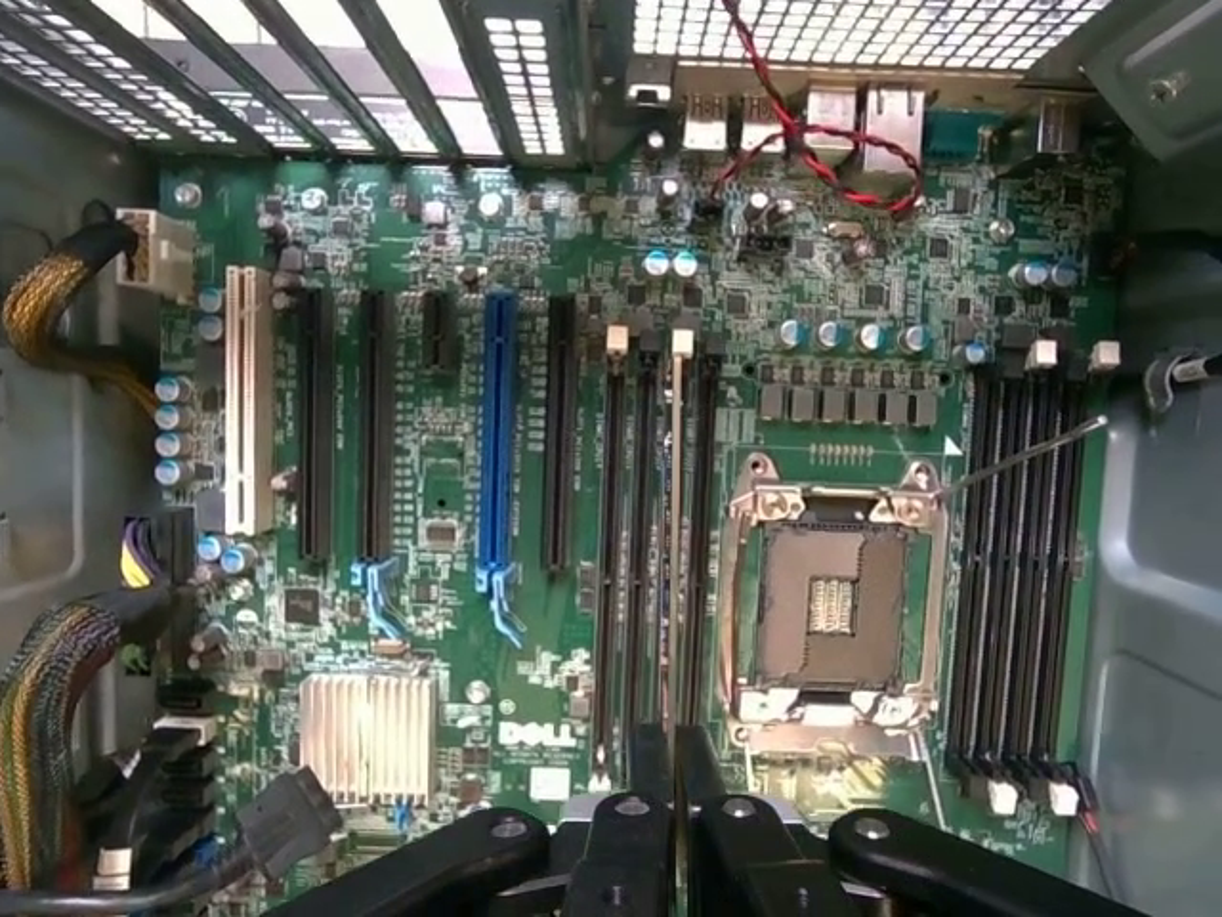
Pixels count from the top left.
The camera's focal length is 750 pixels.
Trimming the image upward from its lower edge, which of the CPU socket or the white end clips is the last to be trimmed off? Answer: the white end clips
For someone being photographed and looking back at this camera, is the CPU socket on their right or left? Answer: left
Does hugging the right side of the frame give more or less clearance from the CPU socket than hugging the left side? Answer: less
